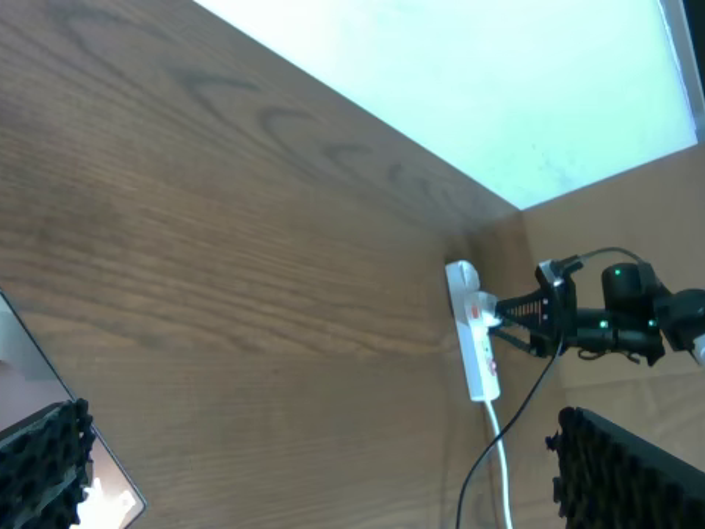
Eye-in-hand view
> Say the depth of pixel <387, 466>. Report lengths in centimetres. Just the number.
50.5
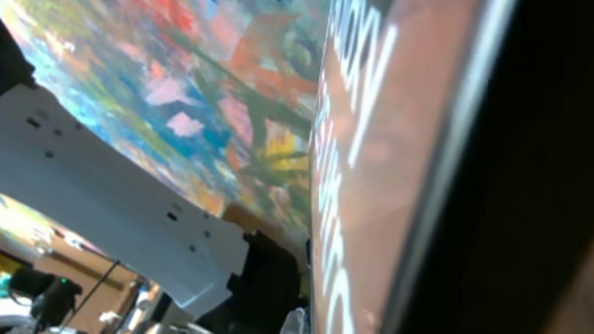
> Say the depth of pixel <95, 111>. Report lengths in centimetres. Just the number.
156.2
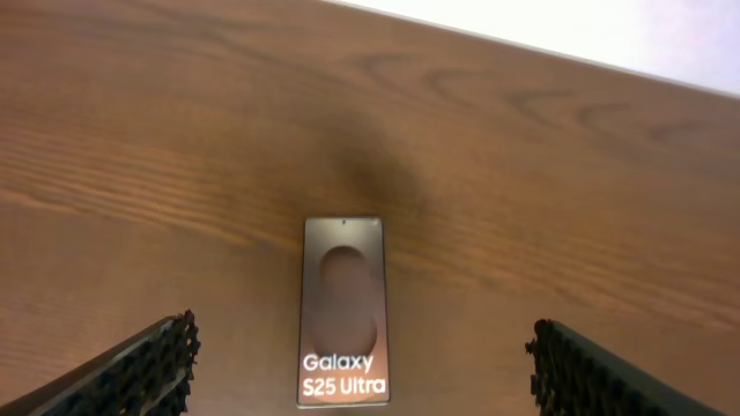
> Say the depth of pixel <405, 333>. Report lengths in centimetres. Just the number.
33.9
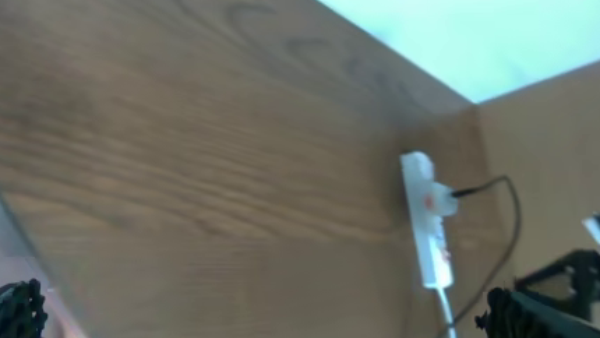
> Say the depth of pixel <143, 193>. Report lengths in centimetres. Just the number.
36.2
